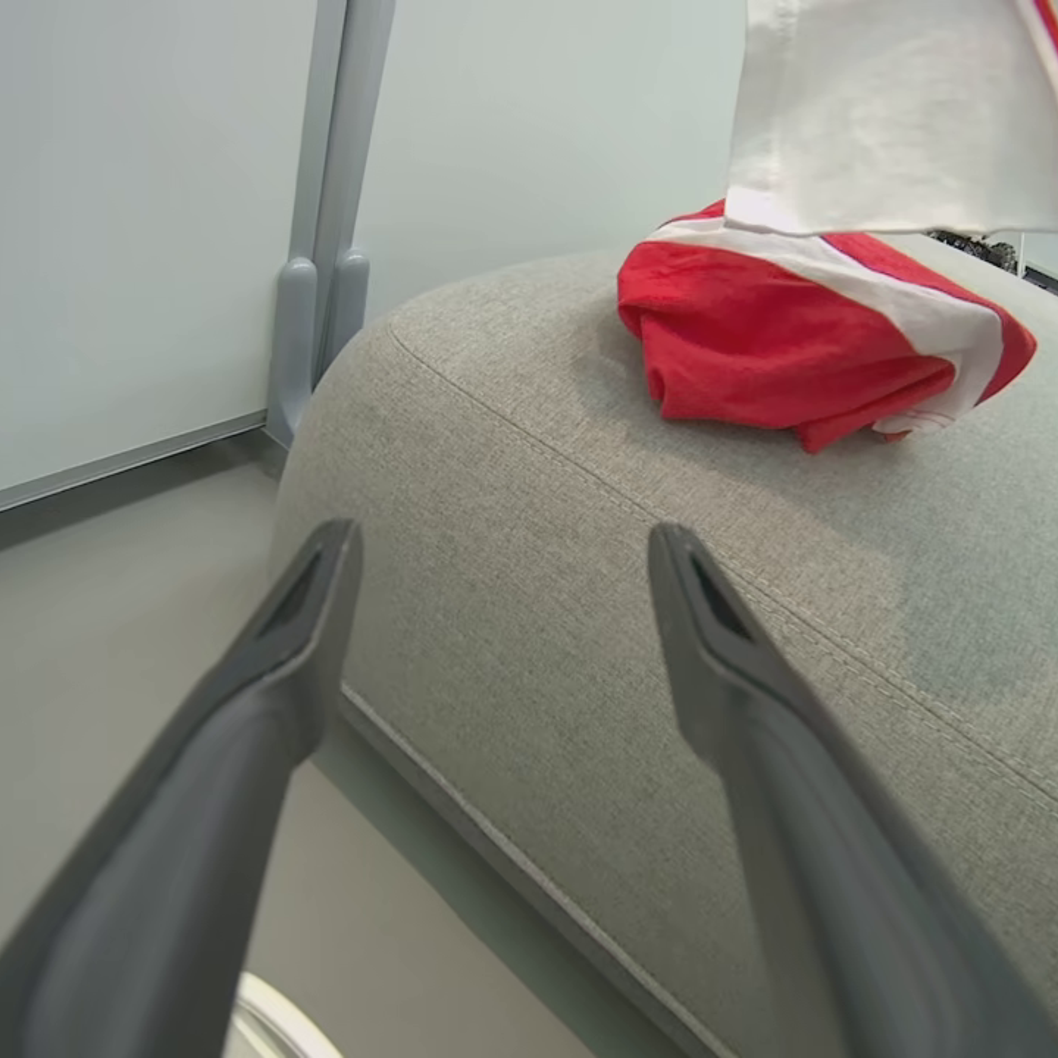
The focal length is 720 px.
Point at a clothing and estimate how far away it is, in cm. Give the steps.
Pixel: (792, 347)
Edge pixels: (618, 292), (1008, 381)
Size in pixels = sqrt((1008 - 618)^2 + (381 - 292)^2) = 400 px
Actual size ≈ 19.1 cm
Depth = focal length * actual size / size in pixels = 720 * 19.1 / 400 = 34.4 cm
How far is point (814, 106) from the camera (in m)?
0.250
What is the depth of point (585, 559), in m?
0.324
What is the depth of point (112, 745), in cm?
49.4
